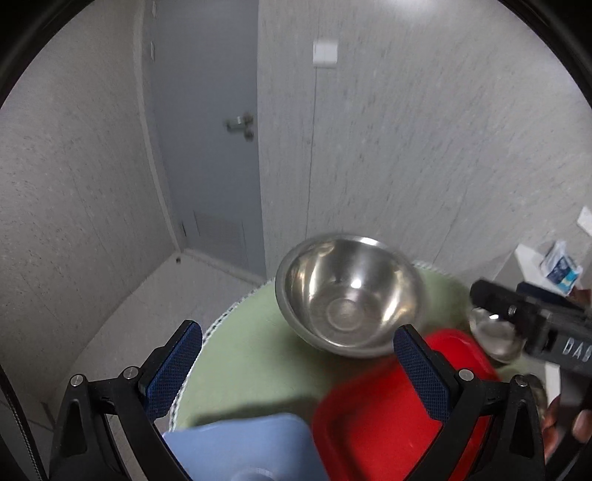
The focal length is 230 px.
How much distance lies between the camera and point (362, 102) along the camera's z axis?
1.872 ft

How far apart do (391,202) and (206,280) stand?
4.435 feet

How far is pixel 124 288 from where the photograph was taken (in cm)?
130.5

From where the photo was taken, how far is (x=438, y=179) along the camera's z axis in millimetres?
597

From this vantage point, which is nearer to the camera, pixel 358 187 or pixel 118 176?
pixel 358 187

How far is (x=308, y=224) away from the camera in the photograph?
92.2cm

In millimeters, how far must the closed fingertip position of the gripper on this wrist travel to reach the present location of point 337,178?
698

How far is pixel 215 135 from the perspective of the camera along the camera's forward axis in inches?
35.60

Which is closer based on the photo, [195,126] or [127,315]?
[195,126]

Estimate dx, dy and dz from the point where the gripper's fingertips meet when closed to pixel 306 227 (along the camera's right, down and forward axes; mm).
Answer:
(32, -130, 804)

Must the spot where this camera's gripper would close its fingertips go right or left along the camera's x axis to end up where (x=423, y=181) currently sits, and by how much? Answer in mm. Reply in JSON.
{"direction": "right", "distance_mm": 388}

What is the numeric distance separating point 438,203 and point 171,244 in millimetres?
1736

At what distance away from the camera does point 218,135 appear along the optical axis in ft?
2.958

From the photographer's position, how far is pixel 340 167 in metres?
0.726

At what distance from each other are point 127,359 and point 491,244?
6.634ft

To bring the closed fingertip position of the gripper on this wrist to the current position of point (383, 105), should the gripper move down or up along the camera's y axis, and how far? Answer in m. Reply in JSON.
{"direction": "up", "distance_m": 0.460}

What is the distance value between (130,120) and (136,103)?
104 mm

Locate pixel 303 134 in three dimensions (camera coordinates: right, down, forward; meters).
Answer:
(0.017, -0.390, 0.713)

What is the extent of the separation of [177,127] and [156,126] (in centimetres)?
22.2

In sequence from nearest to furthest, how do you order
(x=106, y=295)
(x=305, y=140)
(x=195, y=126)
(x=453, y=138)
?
(x=453, y=138) < (x=305, y=140) < (x=195, y=126) < (x=106, y=295)

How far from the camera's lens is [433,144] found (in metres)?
0.547

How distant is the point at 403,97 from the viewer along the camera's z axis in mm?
507

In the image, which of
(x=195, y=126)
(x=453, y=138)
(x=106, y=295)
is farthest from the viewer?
(x=106, y=295)

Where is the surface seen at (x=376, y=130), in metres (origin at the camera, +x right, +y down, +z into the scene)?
(0.234, -0.364, 0.604)

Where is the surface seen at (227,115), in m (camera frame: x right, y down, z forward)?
(-0.295, -0.562, 0.815)

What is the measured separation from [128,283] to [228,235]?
2.858ft
